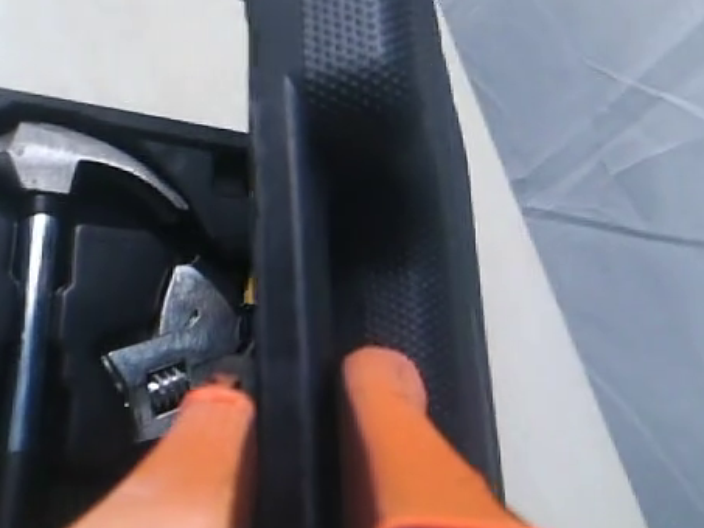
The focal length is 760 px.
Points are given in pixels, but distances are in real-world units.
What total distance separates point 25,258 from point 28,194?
0.89 inches

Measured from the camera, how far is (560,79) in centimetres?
47.1

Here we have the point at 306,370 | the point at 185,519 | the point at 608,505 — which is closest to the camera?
the point at 185,519

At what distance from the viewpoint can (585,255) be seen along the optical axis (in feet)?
1.594

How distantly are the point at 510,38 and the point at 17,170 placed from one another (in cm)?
34.2

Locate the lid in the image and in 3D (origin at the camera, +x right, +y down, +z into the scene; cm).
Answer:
(355,55), at (0.1, -3.2, 11.7)

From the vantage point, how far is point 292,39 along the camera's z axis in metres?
0.119

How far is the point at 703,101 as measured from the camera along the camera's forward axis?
15.99 inches

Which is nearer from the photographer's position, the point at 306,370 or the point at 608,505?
the point at 306,370

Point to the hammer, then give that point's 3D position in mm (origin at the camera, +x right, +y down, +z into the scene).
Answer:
(45, 165), at (-104, -34, 255)

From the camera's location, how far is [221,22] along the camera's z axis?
1.170 feet

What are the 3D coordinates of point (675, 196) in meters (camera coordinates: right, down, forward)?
(0.176, -0.038, 0.431)

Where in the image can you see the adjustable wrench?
(171,351)

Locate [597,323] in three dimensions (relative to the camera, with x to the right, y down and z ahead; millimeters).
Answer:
(151, 36, 489)

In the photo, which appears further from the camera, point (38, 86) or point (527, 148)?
point (527, 148)

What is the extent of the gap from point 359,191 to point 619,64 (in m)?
0.360

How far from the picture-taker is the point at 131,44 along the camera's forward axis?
328 millimetres

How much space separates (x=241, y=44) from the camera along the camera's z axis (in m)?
0.359

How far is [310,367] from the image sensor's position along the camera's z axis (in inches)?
4.39

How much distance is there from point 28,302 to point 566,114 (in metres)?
0.345
